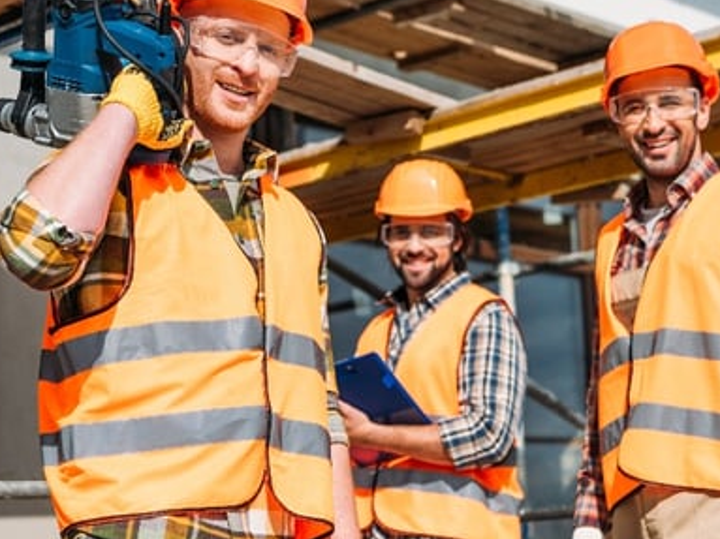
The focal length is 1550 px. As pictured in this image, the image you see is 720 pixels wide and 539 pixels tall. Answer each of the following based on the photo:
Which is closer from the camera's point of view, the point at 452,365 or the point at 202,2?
the point at 202,2

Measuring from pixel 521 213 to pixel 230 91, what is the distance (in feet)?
22.2

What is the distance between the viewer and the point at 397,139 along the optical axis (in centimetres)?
609

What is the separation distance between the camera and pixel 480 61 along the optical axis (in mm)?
8112

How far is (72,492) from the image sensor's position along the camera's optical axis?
254 centimetres

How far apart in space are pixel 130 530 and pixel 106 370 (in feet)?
0.87

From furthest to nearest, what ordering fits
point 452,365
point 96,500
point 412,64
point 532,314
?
1. point 532,314
2. point 412,64
3. point 452,365
4. point 96,500

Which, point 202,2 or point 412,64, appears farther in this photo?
point 412,64

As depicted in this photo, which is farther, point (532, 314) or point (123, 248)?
point (532, 314)

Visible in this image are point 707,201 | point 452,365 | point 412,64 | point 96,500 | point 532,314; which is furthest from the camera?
point 532,314

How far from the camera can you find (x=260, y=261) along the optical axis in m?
2.79

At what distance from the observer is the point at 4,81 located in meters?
5.54

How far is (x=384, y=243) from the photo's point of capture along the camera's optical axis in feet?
17.6

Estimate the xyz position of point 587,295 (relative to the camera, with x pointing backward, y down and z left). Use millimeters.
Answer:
(-9867, 168, -1453)

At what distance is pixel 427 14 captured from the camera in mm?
7260

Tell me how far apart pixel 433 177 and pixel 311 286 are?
2499 mm

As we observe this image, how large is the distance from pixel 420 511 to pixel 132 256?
2217 mm

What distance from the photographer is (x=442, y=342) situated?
15.9 feet

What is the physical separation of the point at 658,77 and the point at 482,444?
48.3 inches

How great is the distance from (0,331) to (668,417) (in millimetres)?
2662

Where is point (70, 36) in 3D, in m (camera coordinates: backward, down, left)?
(-2.71, -0.40, 0.50)

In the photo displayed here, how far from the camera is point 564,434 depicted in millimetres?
9405

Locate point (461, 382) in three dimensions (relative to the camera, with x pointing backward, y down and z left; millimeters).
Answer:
(-4743, 346, -312)
